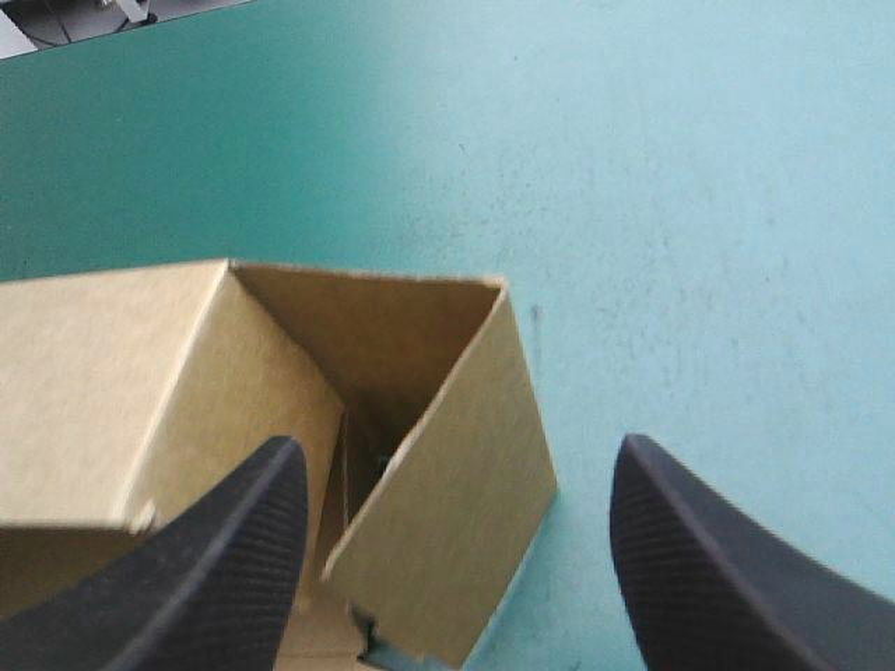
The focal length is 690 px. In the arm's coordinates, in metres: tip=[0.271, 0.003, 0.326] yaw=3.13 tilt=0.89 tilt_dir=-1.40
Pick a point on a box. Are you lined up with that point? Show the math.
Box: at (147, 376)
Where the gripper would land if lowered straight down: (560, 619)
Error right in the image: about -0.128 m
Error up in the image: about 0.064 m
Image right, in the arm's axes = (cos(yaw), sin(yaw)) = (cos(3.13), sin(3.13)) = (-1.000, 0.012)
Image up, in the arm's axes = (-sin(yaw), cos(yaw)) = (-0.012, -1.000)
Move = error right * image right + error up * image up = -0.128 * (-1.000, 0.012) + 0.064 * (-0.012, -1.000) = (0.127, -0.066) m
Goal = tip + move = (0.271, 0.003) + (0.127, -0.066) = (0.398, -0.063) m
Distance to move = sqrt(0.127^2 + (-0.066)^2) = 0.143 m
Lined up (within 0.02 m)? 0.143 >= 0.02, so no
